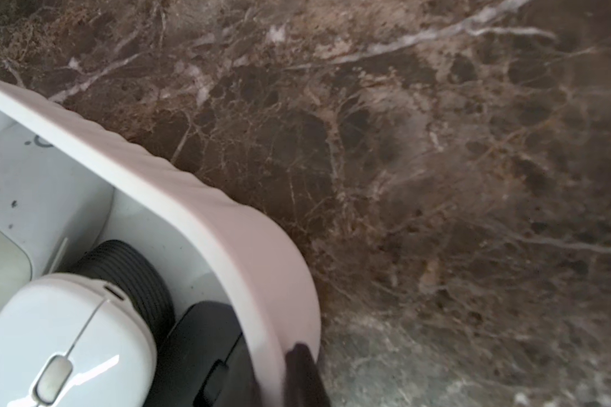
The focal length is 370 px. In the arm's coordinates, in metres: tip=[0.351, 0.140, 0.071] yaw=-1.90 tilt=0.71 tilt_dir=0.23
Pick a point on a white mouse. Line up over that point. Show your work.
White mouse: at (54, 391)
Spot straight below the gripper: (329, 311)
Gap right in the image ≈ -0.072 m
Gap up in the image ≈ -0.017 m
Image right, in the arm's axes = (cos(yaw), sin(yaw)) = (cos(-1.90), sin(-1.90)) = (-0.323, -0.946)
Image up, in the arm's axes = (-sin(yaw), cos(yaw)) = (0.946, -0.323)
Move = gap right × image right + gap up × image up = -0.072 × (-0.323, -0.946) + (-0.017) × (0.946, -0.323) = (0.007, 0.074) m
Goal = tip + move = (0.351, 0.140) + (0.007, 0.074) = (0.358, 0.214) m
Length of the move = √(0.007² + 0.074²) = 0.074 m
Lined up before moving (within 0.02 m)? 0.074 ≥ 0.02, so no
